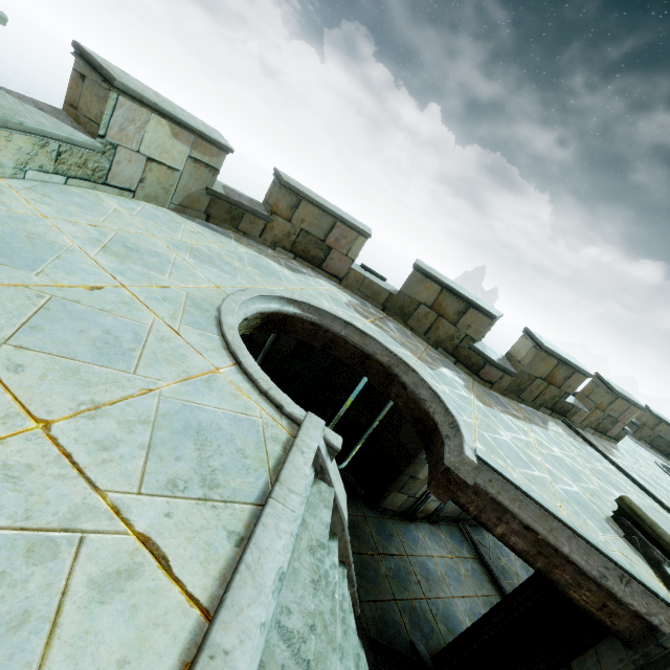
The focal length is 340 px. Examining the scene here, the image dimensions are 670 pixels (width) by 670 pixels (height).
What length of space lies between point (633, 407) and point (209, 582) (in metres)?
12.7

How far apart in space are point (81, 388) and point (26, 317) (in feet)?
2.28

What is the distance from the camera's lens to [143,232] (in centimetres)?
435

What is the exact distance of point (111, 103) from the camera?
4215 mm

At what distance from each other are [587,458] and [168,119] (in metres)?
10.1

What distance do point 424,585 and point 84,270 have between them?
9.12 metres

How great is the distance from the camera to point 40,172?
12.8 ft

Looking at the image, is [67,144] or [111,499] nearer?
[111,499]

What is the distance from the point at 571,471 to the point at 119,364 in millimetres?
6786

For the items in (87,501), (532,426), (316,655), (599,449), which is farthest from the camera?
(599,449)

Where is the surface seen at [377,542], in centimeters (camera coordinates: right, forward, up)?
(103, 812, -504)

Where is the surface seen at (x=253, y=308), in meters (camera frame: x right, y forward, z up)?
(-1.10, 4.53, 0.36)

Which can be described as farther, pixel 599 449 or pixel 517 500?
pixel 599 449

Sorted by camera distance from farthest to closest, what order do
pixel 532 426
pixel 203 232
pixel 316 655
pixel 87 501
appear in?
pixel 532 426 > pixel 203 232 > pixel 316 655 > pixel 87 501

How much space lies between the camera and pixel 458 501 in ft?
13.1

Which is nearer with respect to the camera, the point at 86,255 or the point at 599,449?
the point at 86,255

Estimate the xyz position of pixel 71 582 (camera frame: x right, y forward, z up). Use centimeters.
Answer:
(-95, 121, -89)

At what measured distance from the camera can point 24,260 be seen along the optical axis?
2.59m

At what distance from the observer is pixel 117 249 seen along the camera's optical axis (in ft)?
11.7

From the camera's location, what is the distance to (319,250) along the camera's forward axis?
7992 millimetres

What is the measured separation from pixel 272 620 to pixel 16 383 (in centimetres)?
174

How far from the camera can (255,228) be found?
23.8ft

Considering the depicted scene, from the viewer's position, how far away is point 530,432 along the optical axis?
6371 millimetres
